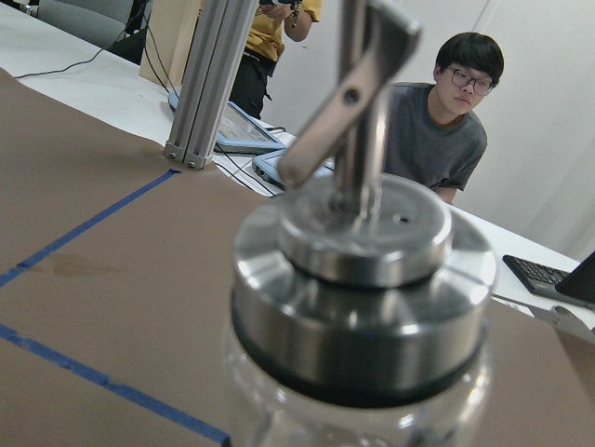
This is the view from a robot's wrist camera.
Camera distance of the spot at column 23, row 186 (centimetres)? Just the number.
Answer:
47.7
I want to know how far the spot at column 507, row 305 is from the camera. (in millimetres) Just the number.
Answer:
661
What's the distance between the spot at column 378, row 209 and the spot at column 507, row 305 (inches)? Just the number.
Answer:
22.7
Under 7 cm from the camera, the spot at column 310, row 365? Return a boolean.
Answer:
false
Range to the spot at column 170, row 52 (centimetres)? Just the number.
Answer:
124.3
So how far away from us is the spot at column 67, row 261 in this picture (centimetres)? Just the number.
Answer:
40.7
